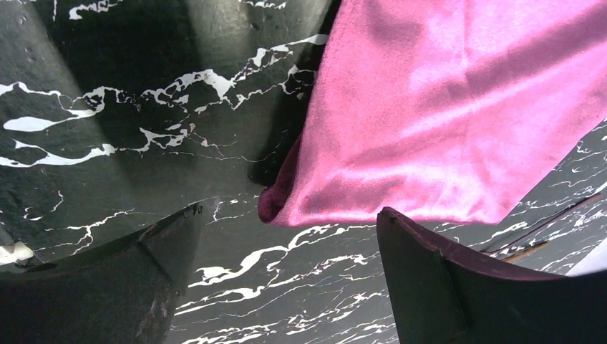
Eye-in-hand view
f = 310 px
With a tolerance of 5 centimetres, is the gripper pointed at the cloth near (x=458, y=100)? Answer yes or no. no
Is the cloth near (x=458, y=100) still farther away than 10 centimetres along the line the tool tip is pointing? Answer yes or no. no
